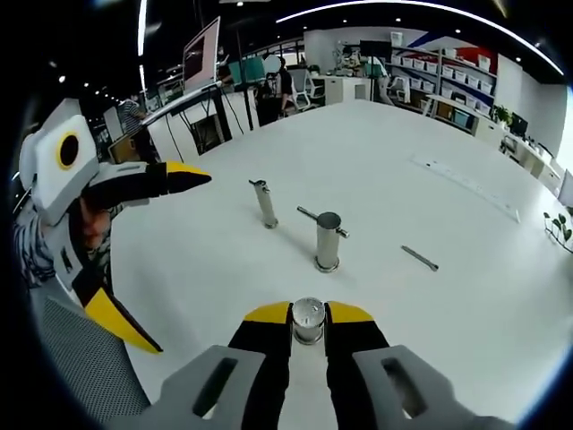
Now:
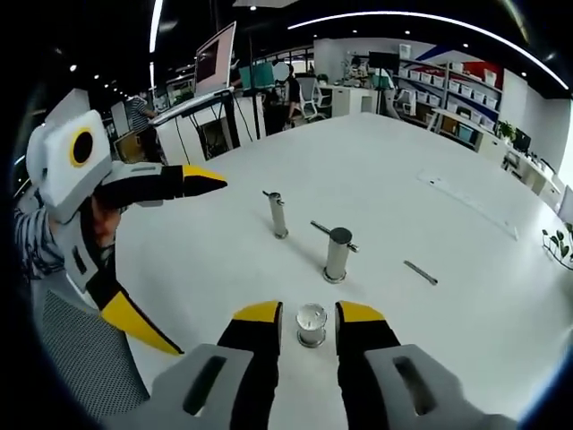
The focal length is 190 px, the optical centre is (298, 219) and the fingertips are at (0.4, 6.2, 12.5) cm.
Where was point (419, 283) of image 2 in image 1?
[417, 269]
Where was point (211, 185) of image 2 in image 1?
[196, 180]
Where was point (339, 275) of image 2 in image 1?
[332, 264]
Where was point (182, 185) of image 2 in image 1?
[166, 182]
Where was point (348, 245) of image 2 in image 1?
[337, 230]
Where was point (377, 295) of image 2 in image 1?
[371, 284]
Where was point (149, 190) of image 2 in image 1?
[135, 189]
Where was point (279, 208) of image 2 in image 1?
[266, 196]
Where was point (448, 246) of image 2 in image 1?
[447, 230]
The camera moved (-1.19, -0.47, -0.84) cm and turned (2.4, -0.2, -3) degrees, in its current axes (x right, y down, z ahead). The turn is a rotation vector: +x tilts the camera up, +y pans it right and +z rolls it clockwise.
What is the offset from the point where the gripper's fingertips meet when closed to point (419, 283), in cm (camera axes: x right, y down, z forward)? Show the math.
Match in image 1: (417, 269)
Lens distortion: too large to triangulate
Estimated depth ≈ 18.0 cm
Right of the camera ≈ 14.2 cm
Down from the camera ≈ 7.5 cm
From the fingertips = (right, down, depth) − fingertips = (14.2, 7.5, 18.0) − (0.4, 6.2, 12.5) = (13.8, 1.3, 5.5) cm
Would closing now pinch that exact spot? no
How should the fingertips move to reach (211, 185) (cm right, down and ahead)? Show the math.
Match in image 1: (196, 180)
Lens distortion: too large to triangulate
Estimated depth ≈ 17.5 cm
Right of the camera ≈ -8.7 cm
Down from the camera ≈ -3.4 cm
From the fingertips = (right, down, depth) − fingertips = (-8.7, -3.4, 17.5) − (0.4, 6.2, 12.5) = (-9.1, -9.6, 5.0) cm
Would closing now pinch that exact spot? no
